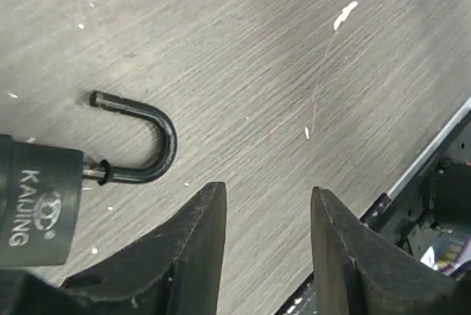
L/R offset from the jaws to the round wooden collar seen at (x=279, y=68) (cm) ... round wooden collar not found
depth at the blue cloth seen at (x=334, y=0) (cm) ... blue cloth not found
finger-to-padlock seen at (x=13, y=206) gap (cm) ... 10.9
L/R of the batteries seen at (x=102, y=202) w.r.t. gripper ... not in frame
